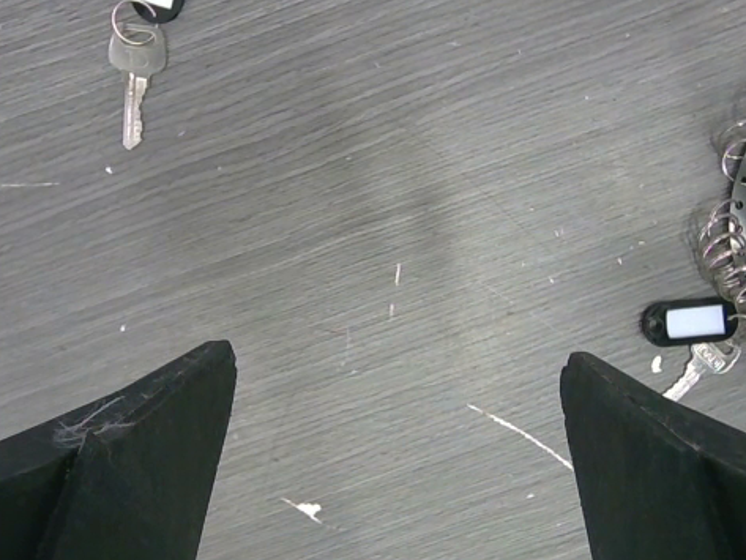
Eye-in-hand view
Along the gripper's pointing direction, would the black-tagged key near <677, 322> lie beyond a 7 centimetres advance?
Yep
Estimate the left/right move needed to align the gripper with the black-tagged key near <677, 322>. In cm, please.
13.4 centimetres right
